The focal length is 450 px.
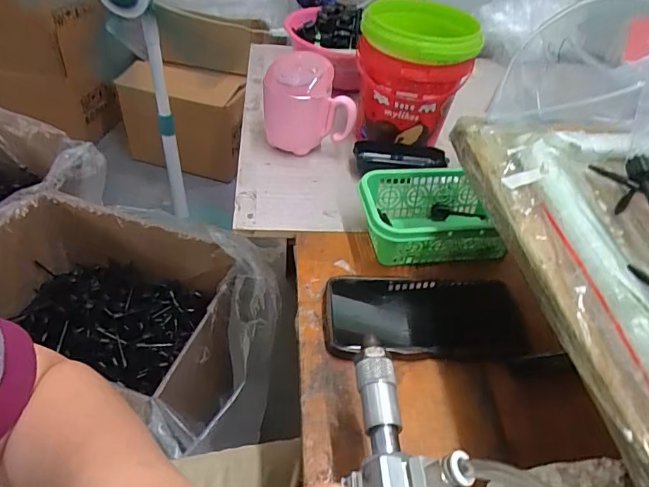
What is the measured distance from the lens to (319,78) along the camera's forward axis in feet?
1.643

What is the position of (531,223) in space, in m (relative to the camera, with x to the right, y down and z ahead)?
(0.129, -0.012, 0.283)

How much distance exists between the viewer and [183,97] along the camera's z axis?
5.004 ft

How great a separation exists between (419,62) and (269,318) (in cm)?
40.3

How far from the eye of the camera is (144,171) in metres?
1.689

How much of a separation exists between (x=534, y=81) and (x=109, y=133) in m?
1.631

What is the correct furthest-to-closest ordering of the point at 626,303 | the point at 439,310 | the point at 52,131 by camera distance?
1. the point at 52,131
2. the point at 439,310
3. the point at 626,303

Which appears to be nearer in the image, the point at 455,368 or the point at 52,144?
the point at 455,368

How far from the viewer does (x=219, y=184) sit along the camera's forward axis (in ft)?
5.588

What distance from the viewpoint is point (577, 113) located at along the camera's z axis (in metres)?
0.409

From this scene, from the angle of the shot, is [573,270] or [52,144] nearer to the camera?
[573,270]

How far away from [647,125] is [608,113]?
10.0 centimetres

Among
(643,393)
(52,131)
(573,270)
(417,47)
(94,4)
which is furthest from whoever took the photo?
(94,4)

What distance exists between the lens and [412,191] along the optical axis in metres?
0.470

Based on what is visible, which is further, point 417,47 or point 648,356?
point 417,47

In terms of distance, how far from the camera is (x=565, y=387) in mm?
348

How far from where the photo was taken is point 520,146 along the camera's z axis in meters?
0.330

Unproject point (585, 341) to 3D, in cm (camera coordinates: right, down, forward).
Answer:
(12.7, 4.7, 22.0)

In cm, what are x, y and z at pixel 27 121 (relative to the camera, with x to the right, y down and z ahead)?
(-70.7, -29.0, 107.8)

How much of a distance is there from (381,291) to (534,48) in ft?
1.066

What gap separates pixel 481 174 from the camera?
0.331 metres

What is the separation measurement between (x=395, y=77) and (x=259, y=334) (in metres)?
0.387

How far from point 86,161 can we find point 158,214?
233 mm
